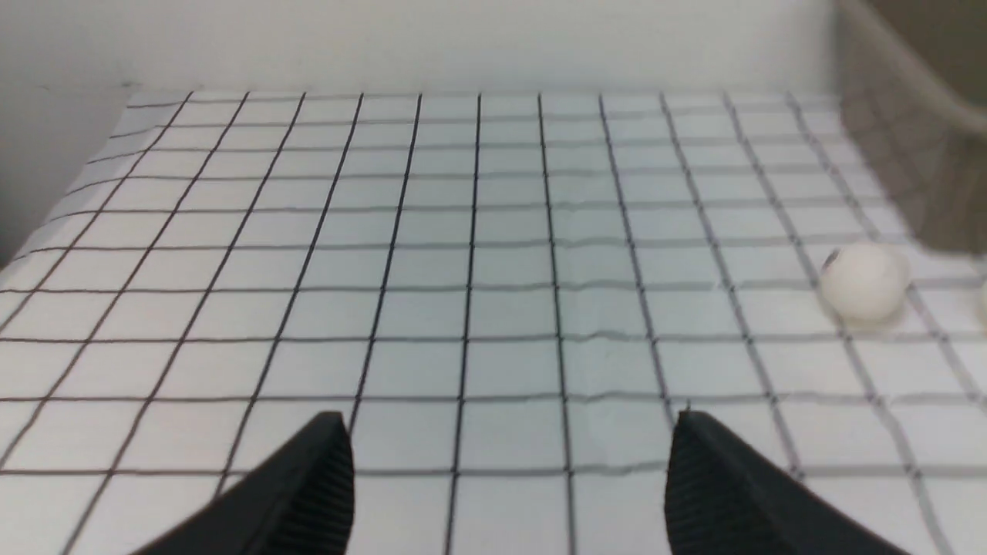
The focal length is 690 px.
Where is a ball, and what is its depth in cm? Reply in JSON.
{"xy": [865, 278], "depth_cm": 34.2}
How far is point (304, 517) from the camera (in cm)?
9.3
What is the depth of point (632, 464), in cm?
28.2
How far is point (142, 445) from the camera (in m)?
0.283
